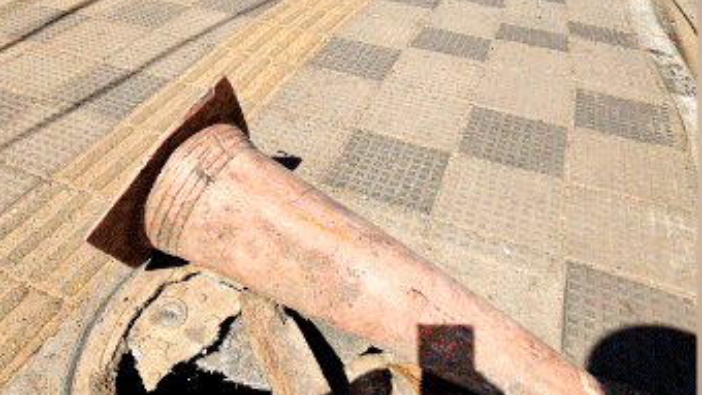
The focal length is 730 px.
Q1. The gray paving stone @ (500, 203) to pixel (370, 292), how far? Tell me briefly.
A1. About 0.546 meters, straight-line.

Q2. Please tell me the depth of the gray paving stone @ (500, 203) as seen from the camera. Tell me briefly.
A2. Around 1.561 meters.

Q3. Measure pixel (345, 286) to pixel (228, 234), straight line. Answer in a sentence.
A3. I get 0.216 meters.

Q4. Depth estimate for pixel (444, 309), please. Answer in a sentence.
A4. It's about 1.080 meters away.

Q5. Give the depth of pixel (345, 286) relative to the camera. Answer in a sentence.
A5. It's about 1.125 meters away.

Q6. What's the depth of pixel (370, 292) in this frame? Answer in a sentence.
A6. Pixel (370, 292) sits about 1.110 meters away.

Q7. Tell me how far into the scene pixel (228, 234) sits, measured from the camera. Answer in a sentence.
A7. Its depth is about 1.194 meters.

